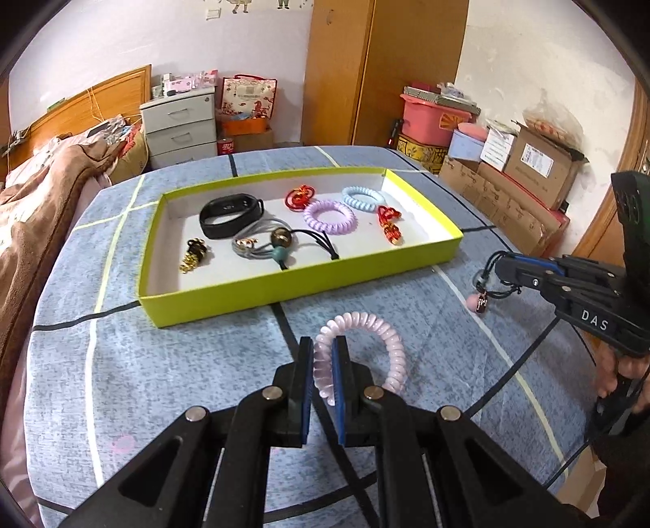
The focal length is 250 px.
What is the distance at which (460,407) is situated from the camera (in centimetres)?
13.2

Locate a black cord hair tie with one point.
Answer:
[483,279]

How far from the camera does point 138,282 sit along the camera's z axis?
0.438 ft

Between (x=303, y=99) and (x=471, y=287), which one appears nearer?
(x=471, y=287)

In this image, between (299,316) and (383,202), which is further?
(383,202)

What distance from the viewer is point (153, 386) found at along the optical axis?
0.122 m

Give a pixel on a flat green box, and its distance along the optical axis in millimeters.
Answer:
[301, 284], 173 millimeters

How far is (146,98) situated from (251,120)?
0.731 m

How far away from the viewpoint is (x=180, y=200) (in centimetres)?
22.8

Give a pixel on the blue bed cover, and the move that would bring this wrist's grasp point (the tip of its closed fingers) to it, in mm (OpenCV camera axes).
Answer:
(183, 366), offset (-88, 21, 5)

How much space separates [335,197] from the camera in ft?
0.944

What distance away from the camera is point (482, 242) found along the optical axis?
267 mm

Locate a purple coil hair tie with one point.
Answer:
(330, 217)

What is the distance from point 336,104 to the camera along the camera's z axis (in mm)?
1022

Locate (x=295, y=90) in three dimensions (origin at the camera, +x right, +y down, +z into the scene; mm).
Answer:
(-182, -1325, 1381)

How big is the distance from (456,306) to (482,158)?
0.916 metres

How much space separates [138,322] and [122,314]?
21 millimetres

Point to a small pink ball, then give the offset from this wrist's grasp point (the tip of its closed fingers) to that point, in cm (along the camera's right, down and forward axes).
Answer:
(473, 301), offset (13.2, -1.6, 5.7)

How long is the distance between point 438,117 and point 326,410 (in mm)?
1145

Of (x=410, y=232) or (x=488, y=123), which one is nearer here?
(x=410, y=232)

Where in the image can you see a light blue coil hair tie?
[362,198]

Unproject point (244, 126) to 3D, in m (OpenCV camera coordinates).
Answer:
(-0.478, -0.951, 1.285)

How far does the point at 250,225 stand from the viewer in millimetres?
221
